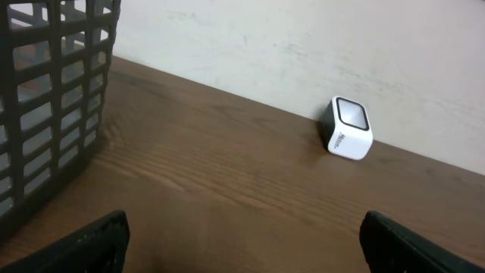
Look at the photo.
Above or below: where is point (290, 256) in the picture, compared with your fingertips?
Below
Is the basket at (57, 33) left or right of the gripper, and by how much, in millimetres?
Left 121 mm
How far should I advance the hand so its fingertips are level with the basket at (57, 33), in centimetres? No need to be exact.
About 10 cm
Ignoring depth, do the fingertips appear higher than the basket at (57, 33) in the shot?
No
